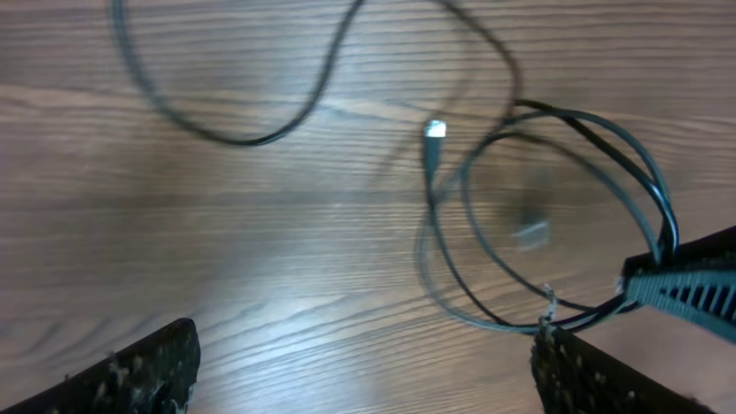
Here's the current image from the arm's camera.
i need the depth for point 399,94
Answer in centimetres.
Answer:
about 29.7 cm
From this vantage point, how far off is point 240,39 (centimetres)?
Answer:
about 25.7 cm
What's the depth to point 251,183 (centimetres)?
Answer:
about 28.2 cm
